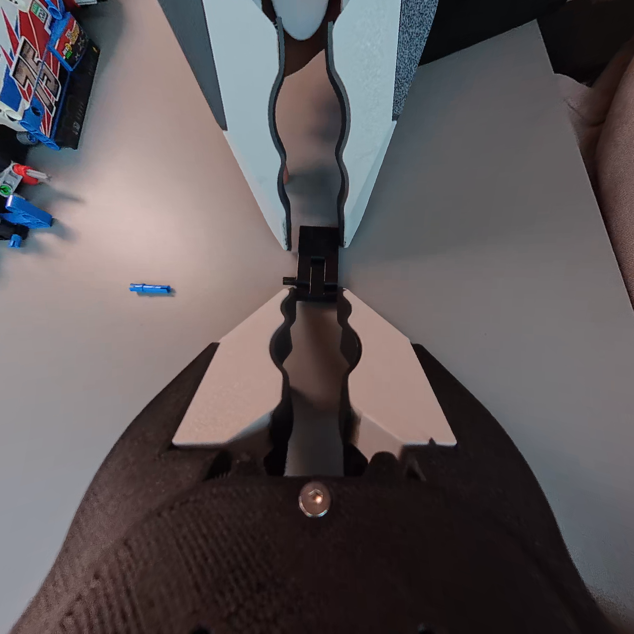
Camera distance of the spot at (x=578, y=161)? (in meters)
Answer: 0.164 m.
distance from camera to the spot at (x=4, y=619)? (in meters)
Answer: 0.132 m.
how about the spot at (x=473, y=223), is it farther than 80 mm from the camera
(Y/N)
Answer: Y.
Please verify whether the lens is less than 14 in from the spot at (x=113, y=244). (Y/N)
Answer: Y.
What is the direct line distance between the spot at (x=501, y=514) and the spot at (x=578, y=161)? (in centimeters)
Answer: 21.6 cm.
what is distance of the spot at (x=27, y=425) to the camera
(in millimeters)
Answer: 154 mm.
